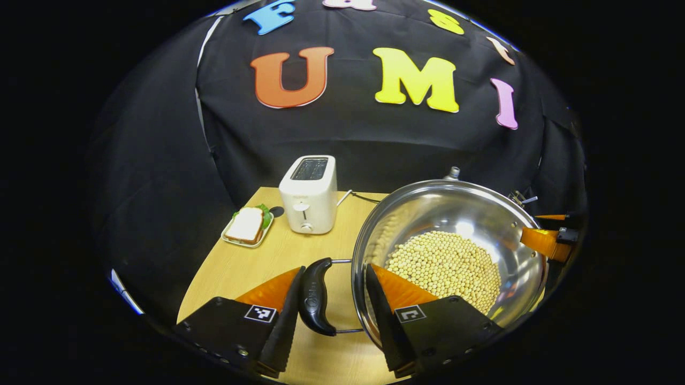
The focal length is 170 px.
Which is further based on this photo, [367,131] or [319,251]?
[367,131]

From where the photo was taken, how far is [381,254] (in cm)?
18.7

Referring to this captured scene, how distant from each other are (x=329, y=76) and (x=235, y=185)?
0.644 metres

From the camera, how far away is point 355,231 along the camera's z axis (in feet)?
1.490

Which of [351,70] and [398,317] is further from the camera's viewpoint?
[351,70]

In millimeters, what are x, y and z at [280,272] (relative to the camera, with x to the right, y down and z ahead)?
(-138, 200, 335)

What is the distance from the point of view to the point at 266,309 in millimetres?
66

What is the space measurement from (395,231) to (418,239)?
4.3cm

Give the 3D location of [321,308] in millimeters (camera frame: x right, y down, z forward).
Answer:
(-14, 90, 95)

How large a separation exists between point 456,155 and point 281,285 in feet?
2.490

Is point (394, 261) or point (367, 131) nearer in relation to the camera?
point (394, 261)

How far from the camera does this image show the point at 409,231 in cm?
21.3

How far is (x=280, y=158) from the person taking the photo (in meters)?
0.625

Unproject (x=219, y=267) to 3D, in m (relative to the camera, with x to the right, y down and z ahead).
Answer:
(-0.309, 0.207, 0.318)

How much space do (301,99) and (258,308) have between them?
2.065ft

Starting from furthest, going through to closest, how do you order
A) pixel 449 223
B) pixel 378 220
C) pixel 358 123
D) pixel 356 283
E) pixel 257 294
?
pixel 358 123, pixel 449 223, pixel 378 220, pixel 356 283, pixel 257 294

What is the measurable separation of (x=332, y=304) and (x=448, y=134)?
740 mm

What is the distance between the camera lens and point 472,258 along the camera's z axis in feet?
0.548

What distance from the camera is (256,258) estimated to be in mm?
361

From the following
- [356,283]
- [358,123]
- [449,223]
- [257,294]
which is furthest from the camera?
[358,123]

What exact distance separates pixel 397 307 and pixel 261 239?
40.1 cm

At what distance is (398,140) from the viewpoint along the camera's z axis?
58.5 cm

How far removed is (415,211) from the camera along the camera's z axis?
209 millimetres
